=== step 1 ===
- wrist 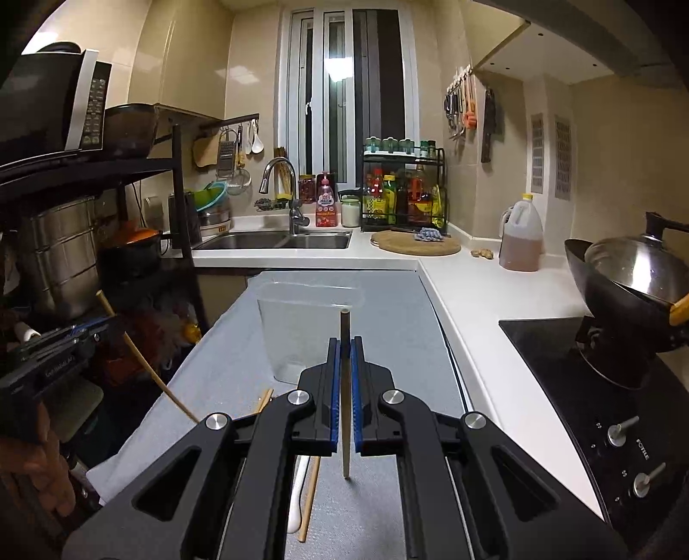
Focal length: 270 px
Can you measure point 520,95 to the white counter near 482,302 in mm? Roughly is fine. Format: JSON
{"estimate_mm": 820}
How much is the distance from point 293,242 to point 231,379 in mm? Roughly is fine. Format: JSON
{"estimate_mm": 834}
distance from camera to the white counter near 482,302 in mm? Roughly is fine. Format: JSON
{"estimate_mm": 527}
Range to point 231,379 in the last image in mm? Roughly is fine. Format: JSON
{"estimate_mm": 392}
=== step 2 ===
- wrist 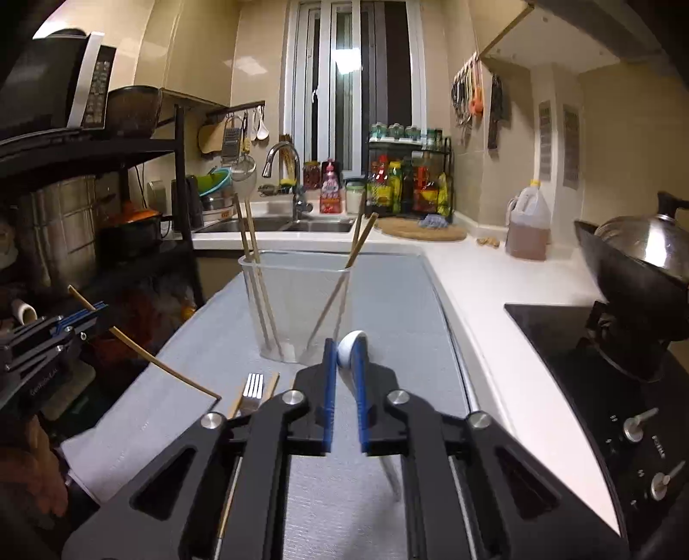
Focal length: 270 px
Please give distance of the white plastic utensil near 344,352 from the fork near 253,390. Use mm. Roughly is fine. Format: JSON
{"estimate_mm": 254}
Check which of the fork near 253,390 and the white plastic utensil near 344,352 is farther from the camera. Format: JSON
{"estimate": "fork"}
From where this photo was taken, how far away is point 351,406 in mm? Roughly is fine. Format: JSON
{"estimate_mm": 295}
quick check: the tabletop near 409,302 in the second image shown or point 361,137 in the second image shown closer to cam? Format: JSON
{"estimate": "tabletop near 409,302 in the second image shown"}
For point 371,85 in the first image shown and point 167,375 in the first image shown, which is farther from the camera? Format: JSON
{"estimate": "point 371,85 in the first image shown"}
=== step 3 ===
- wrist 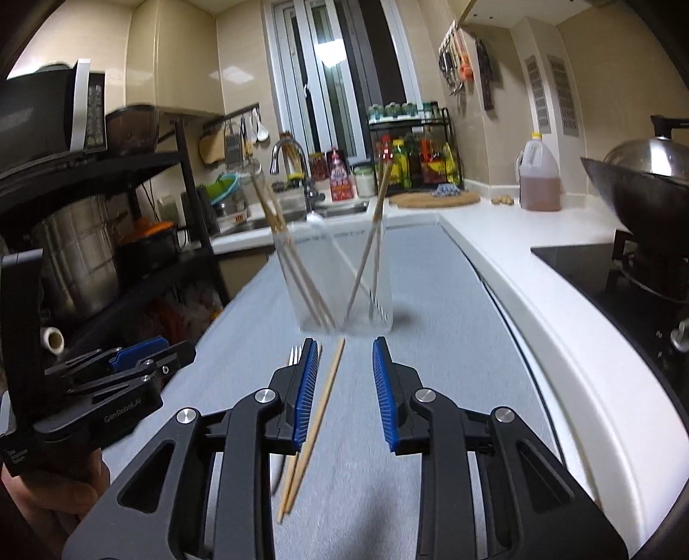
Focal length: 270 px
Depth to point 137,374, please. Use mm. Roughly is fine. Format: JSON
{"estimate_mm": 112}
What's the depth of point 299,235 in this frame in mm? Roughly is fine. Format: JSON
{"estimate_mm": 322}
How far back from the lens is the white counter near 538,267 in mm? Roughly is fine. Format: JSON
{"estimate_mm": 323}
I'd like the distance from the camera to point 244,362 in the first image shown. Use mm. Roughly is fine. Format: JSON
{"estimate_mm": 434}
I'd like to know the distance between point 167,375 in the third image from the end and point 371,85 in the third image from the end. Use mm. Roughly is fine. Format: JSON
{"estimate_mm": 1666}
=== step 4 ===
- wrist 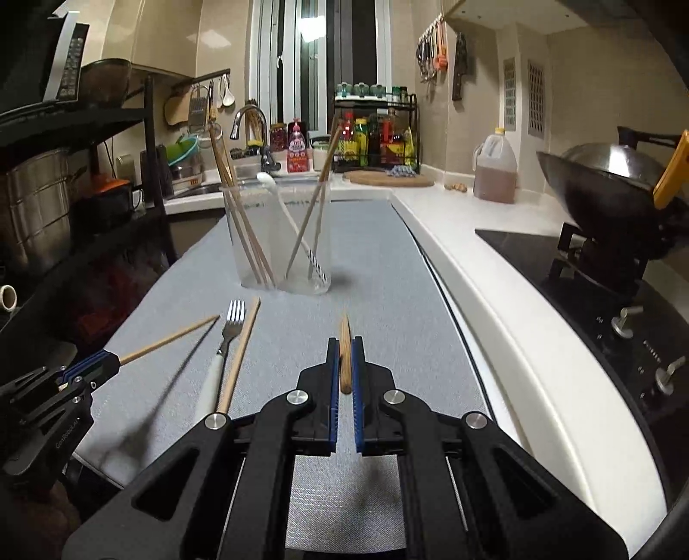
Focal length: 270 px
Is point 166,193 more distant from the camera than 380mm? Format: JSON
{"estimate": true}
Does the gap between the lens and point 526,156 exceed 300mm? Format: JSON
{"estimate": true}
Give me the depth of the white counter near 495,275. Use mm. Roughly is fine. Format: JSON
{"estimate_mm": 298}
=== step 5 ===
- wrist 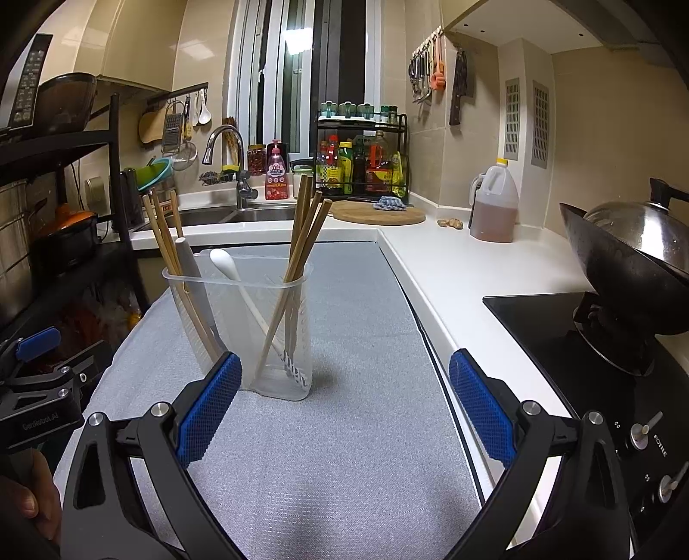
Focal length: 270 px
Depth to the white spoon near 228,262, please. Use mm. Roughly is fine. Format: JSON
{"estimate_mm": 241}
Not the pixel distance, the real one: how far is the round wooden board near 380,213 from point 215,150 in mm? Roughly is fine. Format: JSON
{"estimate_mm": 878}
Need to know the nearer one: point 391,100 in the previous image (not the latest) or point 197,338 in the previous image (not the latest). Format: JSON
{"estimate": "point 197,338 in the previous image (not the latest)"}
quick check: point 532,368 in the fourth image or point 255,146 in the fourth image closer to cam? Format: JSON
{"estimate": "point 532,368 in the fourth image"}
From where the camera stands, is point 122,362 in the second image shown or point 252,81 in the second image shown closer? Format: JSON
{"estimate": "point 122,362 in the second image shown"}
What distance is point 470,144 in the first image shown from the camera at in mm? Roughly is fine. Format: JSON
{"estimate_mm": 804}
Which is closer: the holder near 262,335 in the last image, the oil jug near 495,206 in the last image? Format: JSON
{"estimate": "holder"}
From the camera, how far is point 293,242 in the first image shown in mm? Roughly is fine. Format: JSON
{"estimate_mm": 1153}
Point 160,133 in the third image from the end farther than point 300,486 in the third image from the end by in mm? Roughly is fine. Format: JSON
{"estimate_mm": 774}
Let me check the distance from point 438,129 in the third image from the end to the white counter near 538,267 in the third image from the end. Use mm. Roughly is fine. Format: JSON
{"estimate_mm": 1037}
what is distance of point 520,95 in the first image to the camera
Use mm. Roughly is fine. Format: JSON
{"estimate_mm": 624}
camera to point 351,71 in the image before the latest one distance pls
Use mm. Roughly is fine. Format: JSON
{"estimate_mm": 1081}
